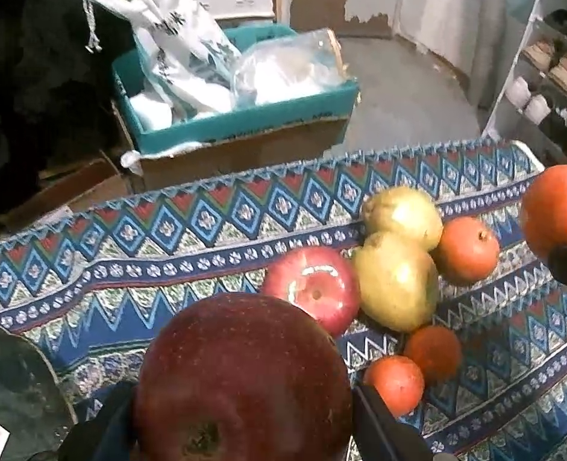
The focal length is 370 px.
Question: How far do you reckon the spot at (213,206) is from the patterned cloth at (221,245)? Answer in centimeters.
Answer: Straight line: 3.9 cm.

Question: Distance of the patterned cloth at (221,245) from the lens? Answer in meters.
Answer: I'd estimate 0.316 m.

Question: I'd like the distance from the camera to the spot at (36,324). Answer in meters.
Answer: 0.253 m, roughly.

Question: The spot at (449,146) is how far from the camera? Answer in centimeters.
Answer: The camera is 43.4 cm from the spot at (449,146).

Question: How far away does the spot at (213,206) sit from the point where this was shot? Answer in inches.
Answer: Roughly 13.0 in.

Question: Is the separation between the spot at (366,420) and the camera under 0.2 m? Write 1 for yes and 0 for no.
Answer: 1

